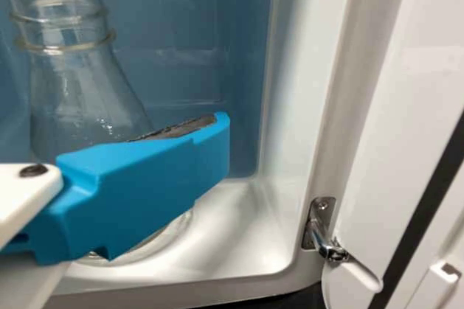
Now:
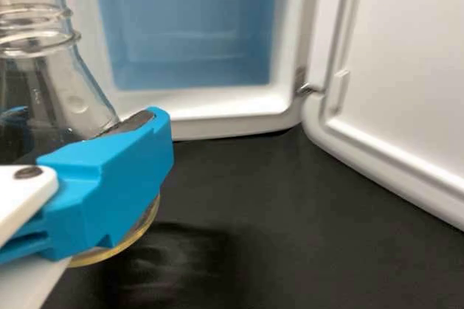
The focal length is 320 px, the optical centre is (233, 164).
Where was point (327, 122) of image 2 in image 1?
out of view
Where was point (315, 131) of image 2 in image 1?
out of view
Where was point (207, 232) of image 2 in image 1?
out of view
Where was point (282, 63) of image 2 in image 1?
[278, 158]
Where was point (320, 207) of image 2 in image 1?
out of view
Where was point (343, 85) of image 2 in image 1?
[447, 295]
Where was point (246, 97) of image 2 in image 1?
[208, 211]
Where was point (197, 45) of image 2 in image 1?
[142, 87]
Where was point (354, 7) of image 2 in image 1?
out of view
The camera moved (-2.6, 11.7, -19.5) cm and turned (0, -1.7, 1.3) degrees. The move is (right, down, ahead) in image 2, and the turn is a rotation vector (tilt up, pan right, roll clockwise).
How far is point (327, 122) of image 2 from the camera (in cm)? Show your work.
Same point in image 1: out of view, so can't triangulate
Depth ≈ 32.8 cm
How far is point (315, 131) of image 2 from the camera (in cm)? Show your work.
Same point in image 1: out of view, so can't triangulate
Depth ≈ 34.6 cm
